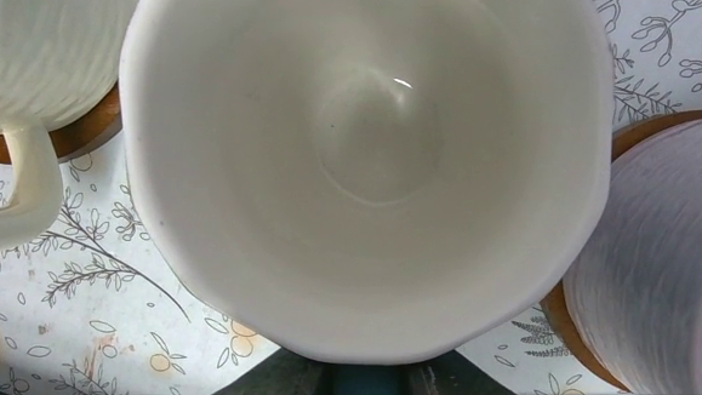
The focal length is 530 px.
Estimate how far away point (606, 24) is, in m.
0.191
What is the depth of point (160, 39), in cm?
8.3
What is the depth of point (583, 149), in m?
0.085
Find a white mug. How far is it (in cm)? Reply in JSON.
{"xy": [366, 86], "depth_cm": 11.7}
